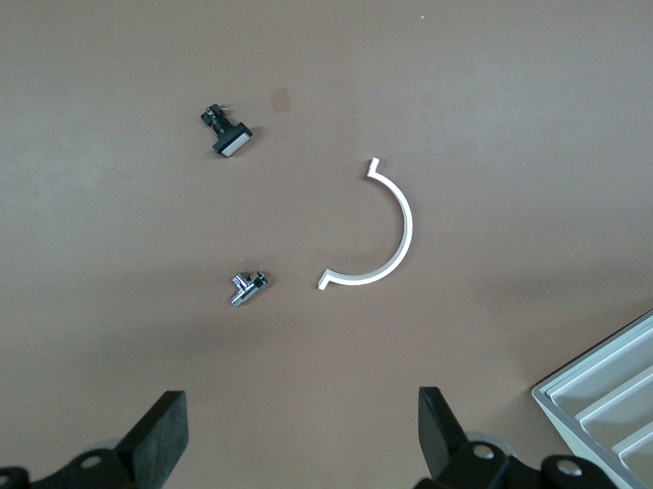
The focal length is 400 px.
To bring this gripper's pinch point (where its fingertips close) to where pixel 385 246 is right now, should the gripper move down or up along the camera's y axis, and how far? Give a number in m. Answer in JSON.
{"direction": "up", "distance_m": 0.066}

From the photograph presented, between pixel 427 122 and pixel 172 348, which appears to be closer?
pixel 427 122

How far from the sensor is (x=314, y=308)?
578 mm

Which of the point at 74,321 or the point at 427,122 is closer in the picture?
the point at 427,122

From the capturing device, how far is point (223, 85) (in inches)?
20.79

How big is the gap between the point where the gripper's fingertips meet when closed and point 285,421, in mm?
491

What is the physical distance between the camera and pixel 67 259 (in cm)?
56.3

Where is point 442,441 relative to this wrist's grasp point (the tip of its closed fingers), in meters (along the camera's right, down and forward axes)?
(0.043, -0.006, -0.049)

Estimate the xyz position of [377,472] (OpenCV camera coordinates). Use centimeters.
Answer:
(7.5, 35.4, 62.2)

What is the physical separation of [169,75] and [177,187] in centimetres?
14.9

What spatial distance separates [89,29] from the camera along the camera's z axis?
51.5 cm

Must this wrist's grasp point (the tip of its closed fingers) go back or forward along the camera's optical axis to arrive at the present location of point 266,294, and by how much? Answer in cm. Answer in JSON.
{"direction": "forward", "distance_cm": 41.0}

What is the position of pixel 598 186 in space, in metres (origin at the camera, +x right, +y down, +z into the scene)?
(0.380, -0.088, 0.554)

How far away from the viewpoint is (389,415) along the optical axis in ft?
1.990

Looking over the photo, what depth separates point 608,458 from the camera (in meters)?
0.454

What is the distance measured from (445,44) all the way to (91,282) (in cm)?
59.6

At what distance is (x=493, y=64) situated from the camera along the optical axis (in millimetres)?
528

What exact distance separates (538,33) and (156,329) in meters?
0.673

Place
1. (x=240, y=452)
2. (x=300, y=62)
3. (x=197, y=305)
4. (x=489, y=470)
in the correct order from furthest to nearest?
(x=240, y=452)
(x=197, y=305)
(x=300, y=62)
(x=489, y=470)

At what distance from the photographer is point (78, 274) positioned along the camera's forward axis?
567mm

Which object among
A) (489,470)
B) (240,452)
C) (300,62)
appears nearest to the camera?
(489,470)

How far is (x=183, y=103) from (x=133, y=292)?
278mm

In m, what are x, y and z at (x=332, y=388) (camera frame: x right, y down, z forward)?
(0.004, 0.212, 0.599)

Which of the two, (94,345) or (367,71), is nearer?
(367,71)

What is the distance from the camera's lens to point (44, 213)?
0.551 meters

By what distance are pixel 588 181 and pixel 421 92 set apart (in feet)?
0.879

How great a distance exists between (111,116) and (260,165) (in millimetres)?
211
